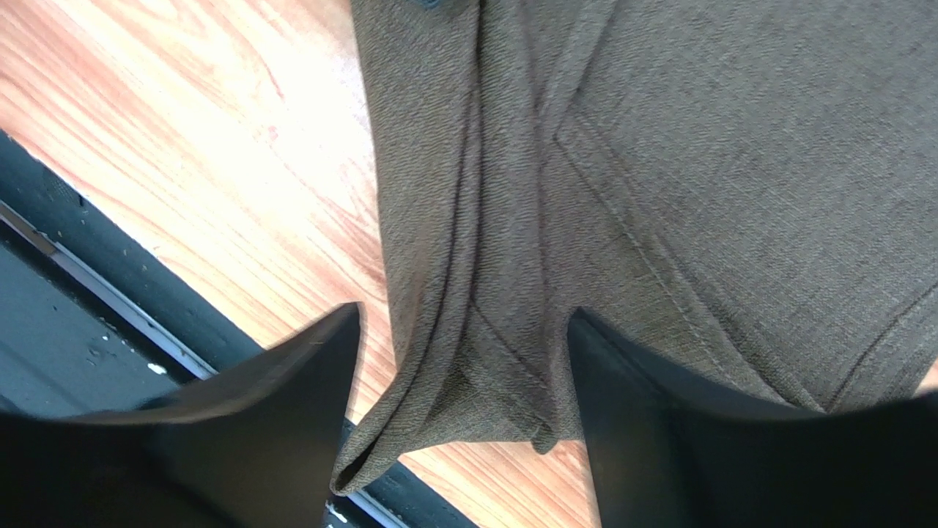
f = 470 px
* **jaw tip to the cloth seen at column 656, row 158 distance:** 9cm
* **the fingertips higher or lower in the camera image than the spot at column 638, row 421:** higher
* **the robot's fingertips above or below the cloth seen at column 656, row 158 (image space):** below
